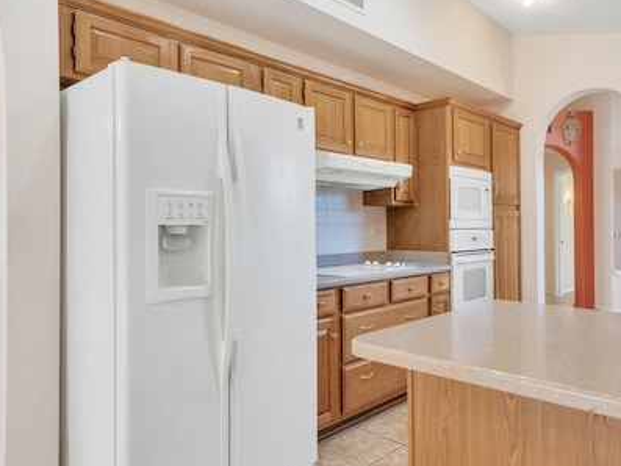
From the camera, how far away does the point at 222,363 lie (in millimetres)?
1832

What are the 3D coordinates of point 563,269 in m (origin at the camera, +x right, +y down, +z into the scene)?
(4.56, 0.66, 8.09)

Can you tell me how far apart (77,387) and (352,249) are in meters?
2.09

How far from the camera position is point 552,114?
3905 mm

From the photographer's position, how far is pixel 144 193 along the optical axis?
1.66 metres

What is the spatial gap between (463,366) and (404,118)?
286cm

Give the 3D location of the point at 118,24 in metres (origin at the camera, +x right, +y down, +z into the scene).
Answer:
(-0.82, -0.91, 2.13)

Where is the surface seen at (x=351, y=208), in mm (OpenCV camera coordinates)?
(311, -181, 3488)

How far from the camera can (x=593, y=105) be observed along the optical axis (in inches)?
233

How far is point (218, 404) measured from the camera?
183 centimetres

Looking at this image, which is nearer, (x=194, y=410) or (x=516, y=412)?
(x=516, y=412)

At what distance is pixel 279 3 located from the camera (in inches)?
95.4

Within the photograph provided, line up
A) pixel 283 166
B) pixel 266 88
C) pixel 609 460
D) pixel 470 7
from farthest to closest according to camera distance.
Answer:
pixel 470 7
pixel 266 88
pixel 283 166
pixel 609 460

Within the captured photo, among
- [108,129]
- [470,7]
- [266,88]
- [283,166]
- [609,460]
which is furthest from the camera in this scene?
[470,7]

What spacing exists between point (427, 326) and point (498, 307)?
0.36 meters

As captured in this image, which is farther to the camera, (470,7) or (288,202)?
(470,7)

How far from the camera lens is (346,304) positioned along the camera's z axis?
262 centimetres

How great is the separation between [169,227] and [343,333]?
1.23 m

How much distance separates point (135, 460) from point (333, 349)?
1182 mm

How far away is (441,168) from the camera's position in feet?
11.1

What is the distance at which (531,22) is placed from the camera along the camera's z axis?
11.8 ft

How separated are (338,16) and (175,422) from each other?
2.14 m

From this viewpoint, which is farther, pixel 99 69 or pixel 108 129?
pixel 99 69
